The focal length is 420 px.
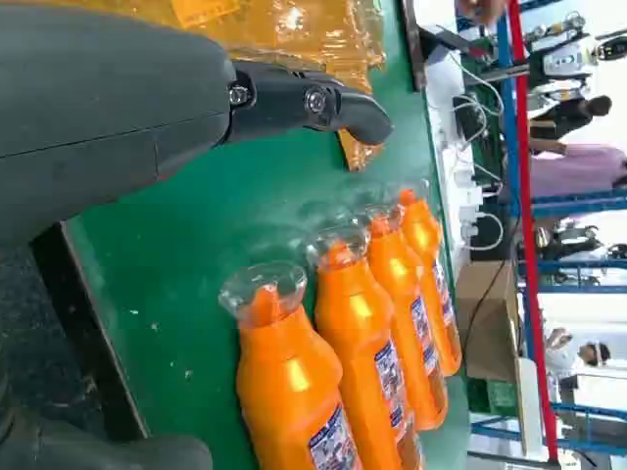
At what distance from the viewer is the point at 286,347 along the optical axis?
0.28 metres

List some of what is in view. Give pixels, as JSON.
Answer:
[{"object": "yellow sheet", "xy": [294, 24]}]

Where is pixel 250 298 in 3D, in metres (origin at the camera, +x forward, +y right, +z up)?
(0.271, -0.042, -0.041)

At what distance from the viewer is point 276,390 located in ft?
0.89

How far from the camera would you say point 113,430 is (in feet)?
0.76

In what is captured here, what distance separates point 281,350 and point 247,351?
0.02 metres

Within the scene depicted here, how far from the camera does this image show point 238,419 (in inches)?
11.67

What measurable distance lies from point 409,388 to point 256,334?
0.883ft

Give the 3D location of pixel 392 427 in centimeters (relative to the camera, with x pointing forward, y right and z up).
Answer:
(38.5, 7.1, -17.6)

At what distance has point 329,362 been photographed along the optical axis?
0.30 m

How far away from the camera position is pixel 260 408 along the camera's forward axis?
10.79 inches

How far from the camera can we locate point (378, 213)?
0.47 metres

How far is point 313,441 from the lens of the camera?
0.28 metres

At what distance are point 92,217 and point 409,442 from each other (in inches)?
14.09
